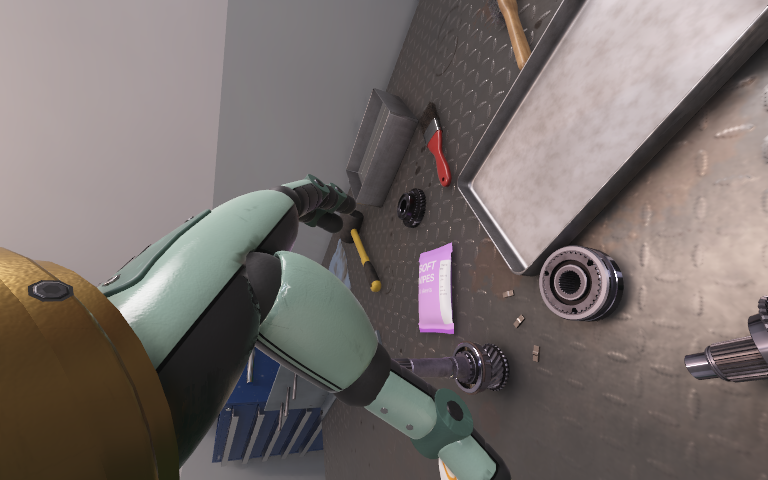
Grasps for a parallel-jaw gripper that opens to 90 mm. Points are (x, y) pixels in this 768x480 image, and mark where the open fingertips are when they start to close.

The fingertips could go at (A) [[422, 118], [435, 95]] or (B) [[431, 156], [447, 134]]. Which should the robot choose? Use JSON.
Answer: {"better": "B", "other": "misses"}

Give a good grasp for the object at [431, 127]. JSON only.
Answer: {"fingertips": [[427, 152], [446, 130]]}

